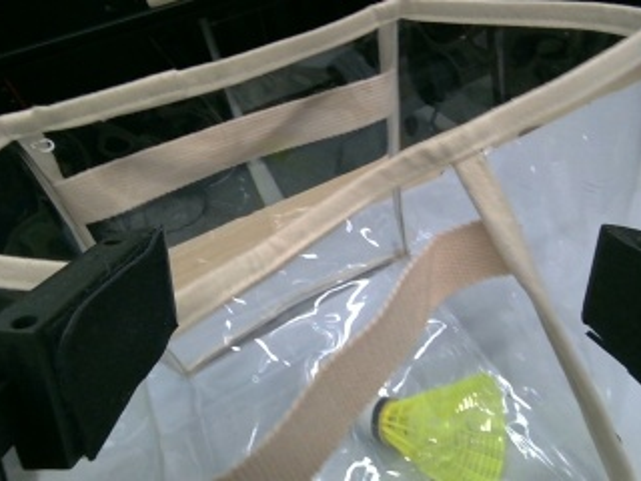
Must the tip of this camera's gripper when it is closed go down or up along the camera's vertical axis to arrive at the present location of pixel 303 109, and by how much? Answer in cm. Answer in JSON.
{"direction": "up", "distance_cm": 8.2}

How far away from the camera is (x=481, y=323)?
304 mm

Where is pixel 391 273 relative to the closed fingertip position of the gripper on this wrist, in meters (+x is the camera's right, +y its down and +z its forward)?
(0.042, 0.020, 0.246)

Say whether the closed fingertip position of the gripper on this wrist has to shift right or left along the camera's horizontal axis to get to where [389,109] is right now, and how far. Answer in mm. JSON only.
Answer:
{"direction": "right", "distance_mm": 24}

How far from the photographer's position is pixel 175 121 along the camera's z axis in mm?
251

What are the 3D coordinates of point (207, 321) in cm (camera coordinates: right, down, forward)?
(-9.1, 6.6, 36.0)

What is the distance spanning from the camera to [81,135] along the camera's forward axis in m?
0.21

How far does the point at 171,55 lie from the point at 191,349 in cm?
150.5

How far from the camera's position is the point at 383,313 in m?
0.14

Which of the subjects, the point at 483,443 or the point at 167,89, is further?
the point at 483,443

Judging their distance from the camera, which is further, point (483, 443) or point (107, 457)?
point (107, 457)

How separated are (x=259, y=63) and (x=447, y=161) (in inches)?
4.13

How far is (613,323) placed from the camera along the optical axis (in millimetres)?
83

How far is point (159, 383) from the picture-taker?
0.33 metres

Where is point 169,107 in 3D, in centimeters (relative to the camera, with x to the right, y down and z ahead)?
(-8.3, -7.4, 24.6)

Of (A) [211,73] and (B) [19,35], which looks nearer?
(A) [211,73]

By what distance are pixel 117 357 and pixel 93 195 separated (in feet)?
0.56

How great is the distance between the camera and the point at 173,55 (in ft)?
5.17

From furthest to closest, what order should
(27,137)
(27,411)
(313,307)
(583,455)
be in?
(313,307), (583,455), (27,137), (27,411)

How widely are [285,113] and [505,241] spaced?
15.1cm

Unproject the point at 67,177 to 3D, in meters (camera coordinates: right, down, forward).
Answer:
(-0.125, -0.031, 0.223)

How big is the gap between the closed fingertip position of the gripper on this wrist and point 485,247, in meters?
0.07

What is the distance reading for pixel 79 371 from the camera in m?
0.07

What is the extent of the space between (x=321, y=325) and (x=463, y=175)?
0.21 m

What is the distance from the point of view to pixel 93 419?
0.07 m

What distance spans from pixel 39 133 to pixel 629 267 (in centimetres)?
22.5

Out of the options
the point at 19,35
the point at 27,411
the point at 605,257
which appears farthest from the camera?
the point at 19,35
